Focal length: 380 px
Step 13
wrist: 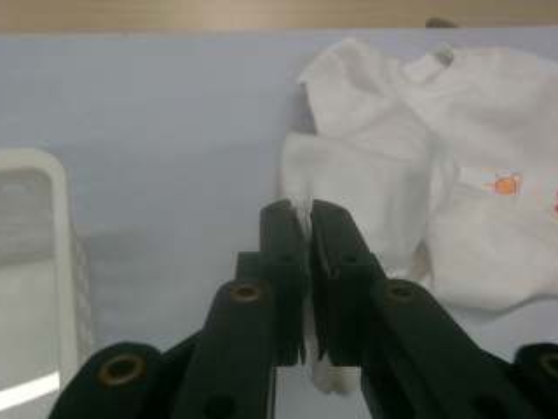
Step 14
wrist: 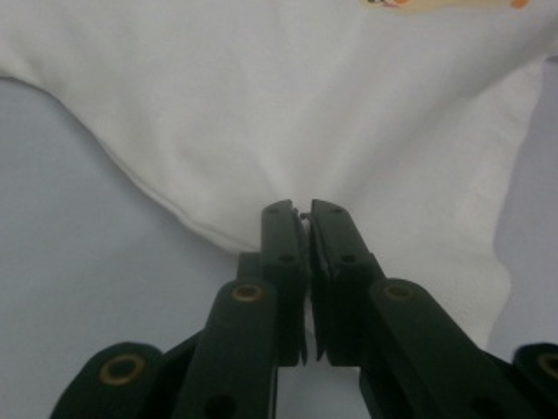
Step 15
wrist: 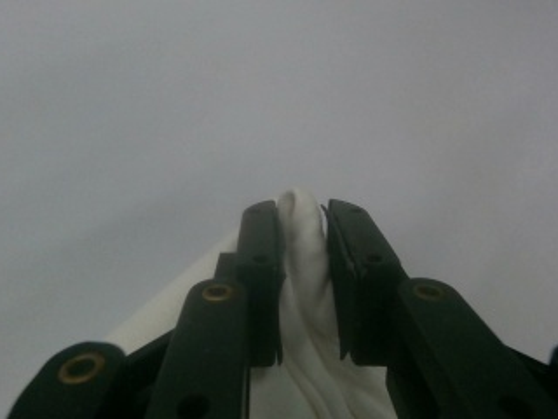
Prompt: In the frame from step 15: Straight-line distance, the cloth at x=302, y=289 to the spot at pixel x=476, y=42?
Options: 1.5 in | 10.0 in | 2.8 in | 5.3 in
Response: 10.0 in

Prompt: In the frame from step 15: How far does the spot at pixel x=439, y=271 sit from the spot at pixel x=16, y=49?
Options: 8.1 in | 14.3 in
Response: 8.1 in

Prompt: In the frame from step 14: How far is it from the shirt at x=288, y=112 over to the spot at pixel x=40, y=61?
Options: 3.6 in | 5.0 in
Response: 3.6 in

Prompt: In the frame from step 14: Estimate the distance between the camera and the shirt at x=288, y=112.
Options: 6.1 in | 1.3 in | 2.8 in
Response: 6.1 in

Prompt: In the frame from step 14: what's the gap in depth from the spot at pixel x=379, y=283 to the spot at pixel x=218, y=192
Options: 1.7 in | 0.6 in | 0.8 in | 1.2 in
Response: 1.7 in

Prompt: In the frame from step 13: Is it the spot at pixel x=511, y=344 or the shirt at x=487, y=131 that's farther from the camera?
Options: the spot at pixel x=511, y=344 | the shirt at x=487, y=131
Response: the shirt at x=487, y=131

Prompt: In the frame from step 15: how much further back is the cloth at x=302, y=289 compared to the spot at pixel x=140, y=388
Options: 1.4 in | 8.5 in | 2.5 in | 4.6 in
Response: 1.4 in

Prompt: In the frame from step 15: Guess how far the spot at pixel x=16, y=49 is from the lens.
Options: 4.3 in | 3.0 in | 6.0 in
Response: 6.0 in

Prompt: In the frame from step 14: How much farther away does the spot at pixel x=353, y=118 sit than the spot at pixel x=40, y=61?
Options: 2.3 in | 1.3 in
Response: 1.3 in

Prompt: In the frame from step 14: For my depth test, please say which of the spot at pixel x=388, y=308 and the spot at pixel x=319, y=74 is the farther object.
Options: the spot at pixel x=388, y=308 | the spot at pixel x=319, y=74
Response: the spot at pixel x=319, y=74

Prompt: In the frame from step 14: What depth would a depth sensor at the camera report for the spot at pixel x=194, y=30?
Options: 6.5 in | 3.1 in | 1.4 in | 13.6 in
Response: 6.5 in

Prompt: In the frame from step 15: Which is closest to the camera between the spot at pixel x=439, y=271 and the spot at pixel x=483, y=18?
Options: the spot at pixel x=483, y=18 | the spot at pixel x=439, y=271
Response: the spot at pixel x=439, y=271

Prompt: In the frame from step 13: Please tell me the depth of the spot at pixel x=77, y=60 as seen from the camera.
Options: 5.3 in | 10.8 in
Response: 10.8 in

